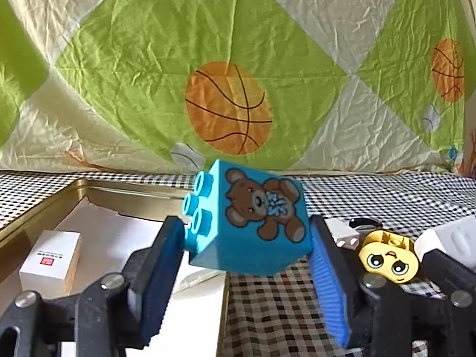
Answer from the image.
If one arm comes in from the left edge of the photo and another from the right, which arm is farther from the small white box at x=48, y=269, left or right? Right
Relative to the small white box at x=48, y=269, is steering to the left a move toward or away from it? Toward
